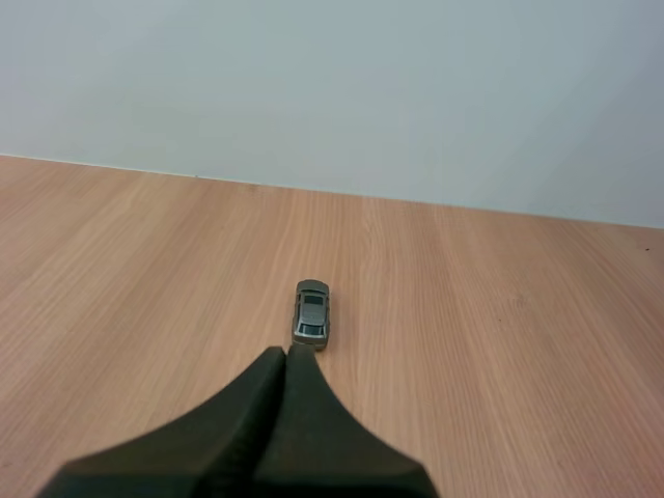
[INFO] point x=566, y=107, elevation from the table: 12.7 cm
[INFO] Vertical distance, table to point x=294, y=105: 9.7 cm
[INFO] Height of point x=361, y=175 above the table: 2.6 cm
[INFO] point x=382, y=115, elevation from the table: 9.7 cm
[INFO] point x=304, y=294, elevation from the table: 2.1 cm
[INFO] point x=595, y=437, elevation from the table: 0.0 cm
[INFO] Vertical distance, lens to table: 22.4 cm
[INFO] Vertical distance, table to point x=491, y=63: 16.0 cm
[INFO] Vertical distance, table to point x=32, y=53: 12.1 cm
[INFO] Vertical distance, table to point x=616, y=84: 15.4 cm
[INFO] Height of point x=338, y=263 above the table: 0.0 cm
